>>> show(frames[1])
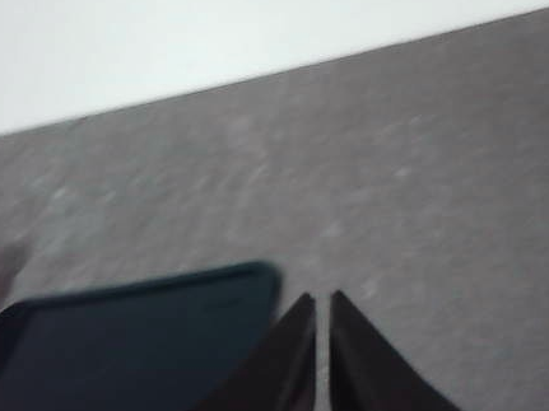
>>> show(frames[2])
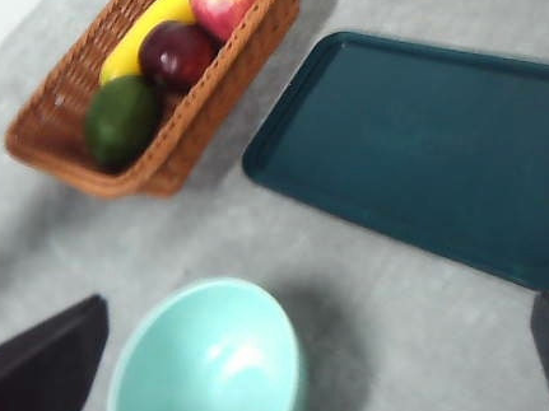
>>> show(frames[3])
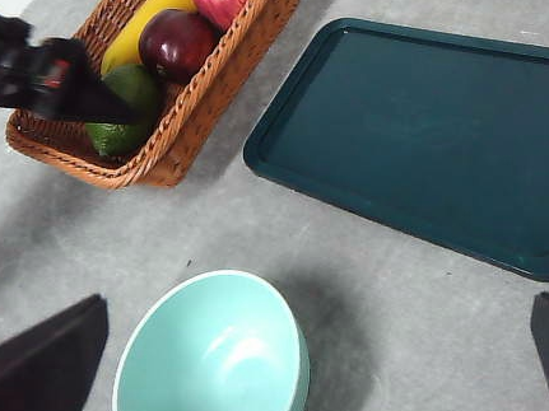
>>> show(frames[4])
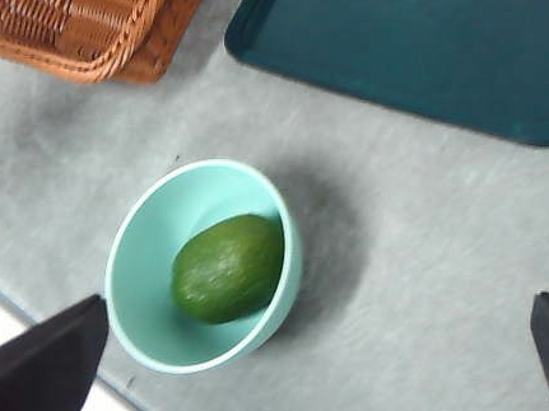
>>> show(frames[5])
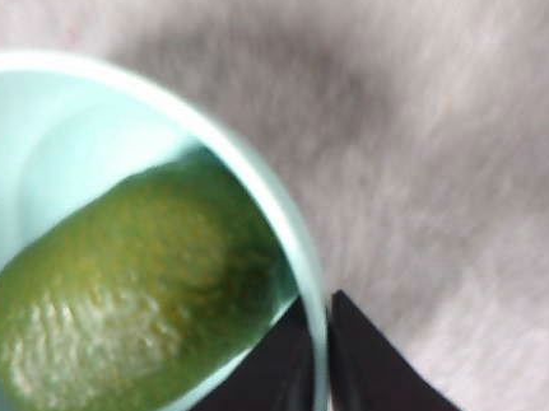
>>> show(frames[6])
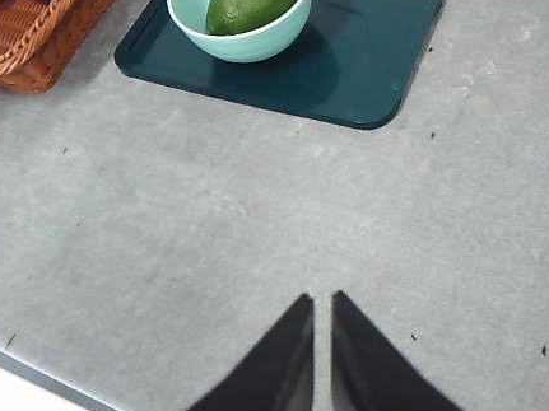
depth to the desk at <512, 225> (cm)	36.6
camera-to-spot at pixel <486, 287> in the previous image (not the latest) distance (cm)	15.1
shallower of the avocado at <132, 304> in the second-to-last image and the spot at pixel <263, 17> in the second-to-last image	avocado at <132, 304> in the second-to-last image
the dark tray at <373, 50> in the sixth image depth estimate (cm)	46.3
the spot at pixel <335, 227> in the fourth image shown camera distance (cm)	35.6
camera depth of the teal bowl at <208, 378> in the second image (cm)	39.2
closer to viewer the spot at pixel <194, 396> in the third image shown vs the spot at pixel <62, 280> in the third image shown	spot at pixel <194, 396> in the third image shown
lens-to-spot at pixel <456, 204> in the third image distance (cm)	36.7
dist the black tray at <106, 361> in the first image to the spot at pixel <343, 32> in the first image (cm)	48.5
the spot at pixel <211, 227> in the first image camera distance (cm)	55.0
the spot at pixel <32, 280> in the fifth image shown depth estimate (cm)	12.4
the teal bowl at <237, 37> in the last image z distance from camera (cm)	42.7
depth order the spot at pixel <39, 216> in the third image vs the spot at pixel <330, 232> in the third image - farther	spot at pixel <39, 216> in the third image
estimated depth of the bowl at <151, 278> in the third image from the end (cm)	36.4
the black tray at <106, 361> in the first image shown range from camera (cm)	45.8
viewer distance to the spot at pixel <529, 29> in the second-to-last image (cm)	13.5
